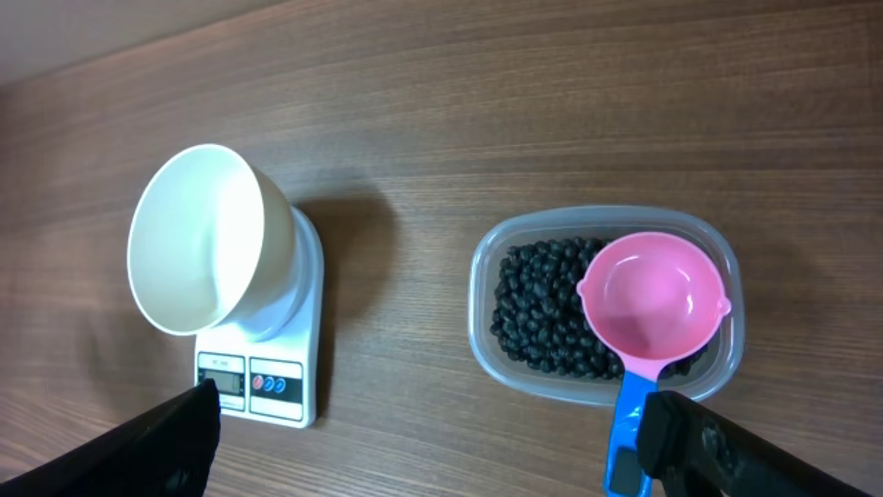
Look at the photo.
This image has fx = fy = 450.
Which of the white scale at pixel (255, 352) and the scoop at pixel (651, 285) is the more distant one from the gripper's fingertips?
The white scale.
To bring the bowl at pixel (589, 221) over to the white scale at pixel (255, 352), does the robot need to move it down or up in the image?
Down.
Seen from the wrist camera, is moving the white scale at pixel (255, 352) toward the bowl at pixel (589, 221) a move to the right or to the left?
Right.
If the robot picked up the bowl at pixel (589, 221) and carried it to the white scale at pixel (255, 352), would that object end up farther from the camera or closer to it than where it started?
Farther.
